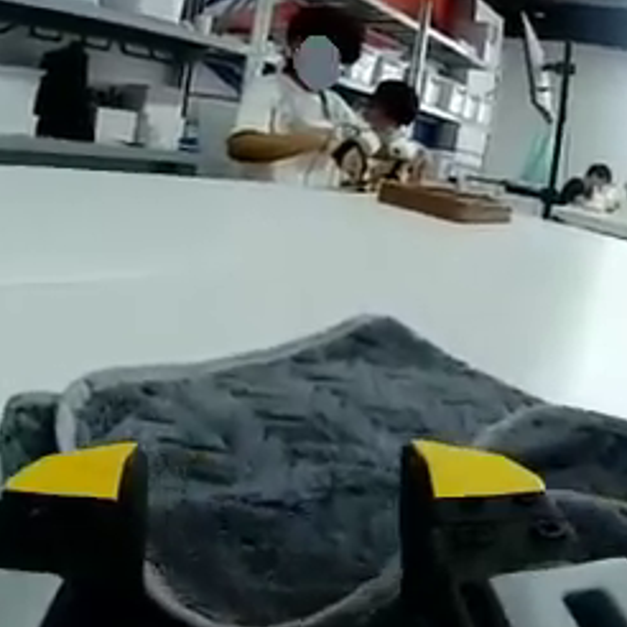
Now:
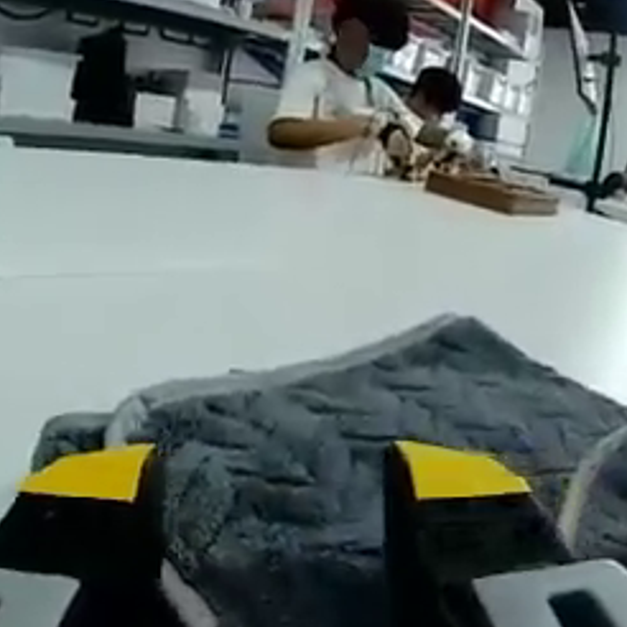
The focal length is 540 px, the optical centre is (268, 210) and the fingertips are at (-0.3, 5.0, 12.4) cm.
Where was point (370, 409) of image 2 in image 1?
[286, 394]
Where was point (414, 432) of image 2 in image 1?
[324, 414]
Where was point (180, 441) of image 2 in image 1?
[119, 417]
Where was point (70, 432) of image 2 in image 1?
[27, 406]
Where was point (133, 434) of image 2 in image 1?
[80, 412]
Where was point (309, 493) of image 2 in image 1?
[224, 458]
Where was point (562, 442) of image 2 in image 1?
[461, 424]
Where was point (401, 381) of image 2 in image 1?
[318, 372]
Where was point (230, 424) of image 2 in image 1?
[162, 404]
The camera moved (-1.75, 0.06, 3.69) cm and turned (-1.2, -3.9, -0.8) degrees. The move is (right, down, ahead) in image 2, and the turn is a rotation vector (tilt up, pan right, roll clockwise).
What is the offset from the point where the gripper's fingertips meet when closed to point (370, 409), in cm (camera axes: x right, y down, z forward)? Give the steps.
In image 1: (286, 394)
Lens distortion: too large to triangulate
Estimated depth ≈ 19.8 cm
Right of the camera ≈ 4.0 cm
Down from the camera ≈ 7.8 cm
Offset = (right, down, depth) − fingertips = (4.0, 7.8, 19.8) − (-0.3, 5.0, 12.4) = (4.3, 2.8, 7.4) cm
Between the fingers? no
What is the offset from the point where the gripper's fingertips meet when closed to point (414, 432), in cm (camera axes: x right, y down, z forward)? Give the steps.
In image 1: (324, 414)
Lens distortion: too large to triangulate
Estimated depth ≈ 18.5 cm
Right of the camera ≈ 5.5 cm
Down from the camera ≈ 8.3 cm
Offset = (right, down, depth) − fingertips = (5.5, 8.3, 18.5) − (-0.3, 5.0, 12.4) = (5.8, 3.3, 6.1) cm
Between the fingers? no
